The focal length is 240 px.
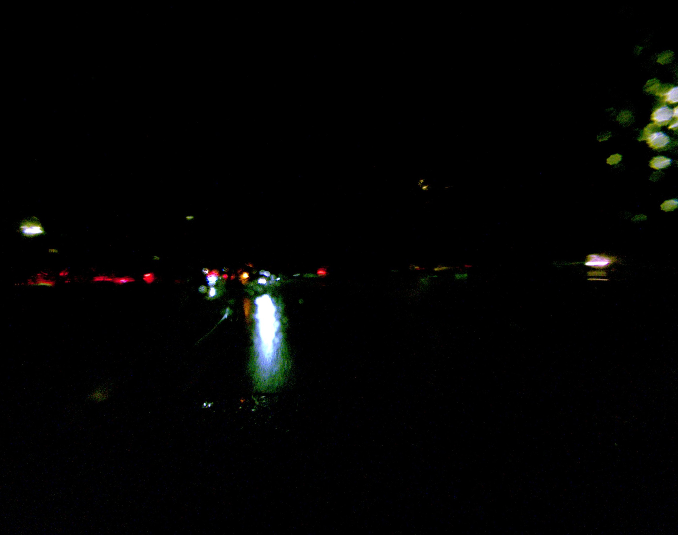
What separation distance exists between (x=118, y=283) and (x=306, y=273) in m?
24.8

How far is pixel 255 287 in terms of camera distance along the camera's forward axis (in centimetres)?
1578

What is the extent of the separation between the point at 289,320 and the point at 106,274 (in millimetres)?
6259

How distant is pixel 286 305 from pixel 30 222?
7.78m

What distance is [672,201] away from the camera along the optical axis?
107 feet

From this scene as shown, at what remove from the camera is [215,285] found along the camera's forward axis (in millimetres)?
26908

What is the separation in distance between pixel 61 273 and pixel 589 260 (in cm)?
4249

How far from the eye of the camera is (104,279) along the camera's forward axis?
26.5 feet

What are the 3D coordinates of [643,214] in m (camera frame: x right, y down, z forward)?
(44.64, -8.23, 35.03)

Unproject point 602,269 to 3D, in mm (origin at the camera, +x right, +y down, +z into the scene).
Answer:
(27051, -75, 24561)

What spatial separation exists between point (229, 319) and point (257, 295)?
7.02 meters

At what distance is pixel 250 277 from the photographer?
1625cm

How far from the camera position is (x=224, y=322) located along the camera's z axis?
756 centimetres

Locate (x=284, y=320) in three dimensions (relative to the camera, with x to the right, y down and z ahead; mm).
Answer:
(-1788, 1611, 7621)

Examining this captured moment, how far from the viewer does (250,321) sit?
771 cm

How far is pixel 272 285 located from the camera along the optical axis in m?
16.1

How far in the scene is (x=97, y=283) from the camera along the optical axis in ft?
27.5
